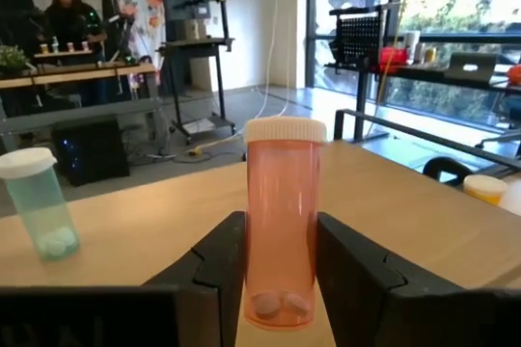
Query: Would the orange bottle seen at (483, 188) have to shift right in the image to move horizontally toward the pale green bottle seen at (40, 201)?
Result: No
Query: Would it be a mistake to say the orange bottle seen at (483, 188) is farther from the camera than the white cap seen at (285, 130)?
Result: No
Query: Is it correct to say that the pale green bottle seen at (40, 201) sits nearer to the camera than the white cap seen at (285, 130)?
Result: No
Query: In the image, which direction should the pale green bottle seen at (40, 201) be nudged to increase its distance from the orange bottle seen at (483, 188), right or left?
Result: Left
